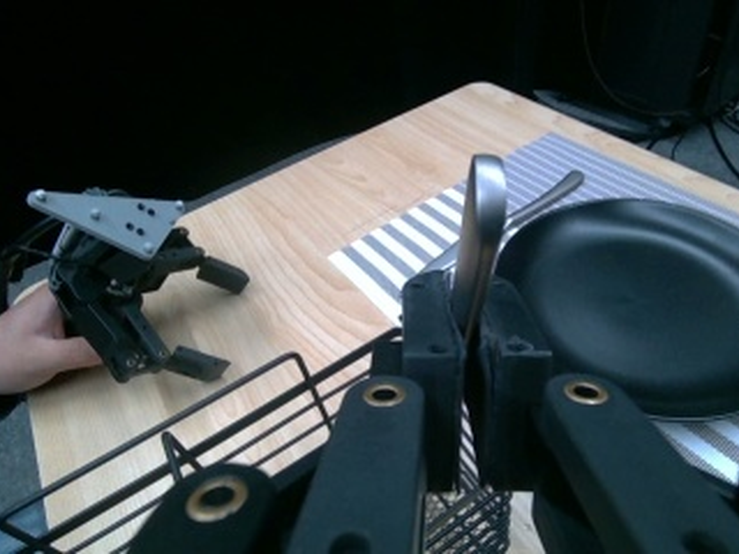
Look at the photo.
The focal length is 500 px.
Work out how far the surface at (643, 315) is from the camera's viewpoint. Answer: about 35.2 cm
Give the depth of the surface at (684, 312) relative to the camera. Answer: about 34.6 cm
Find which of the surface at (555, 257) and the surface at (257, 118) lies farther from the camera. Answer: the surface at (257, 118)
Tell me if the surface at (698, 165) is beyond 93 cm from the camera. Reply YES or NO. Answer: YES
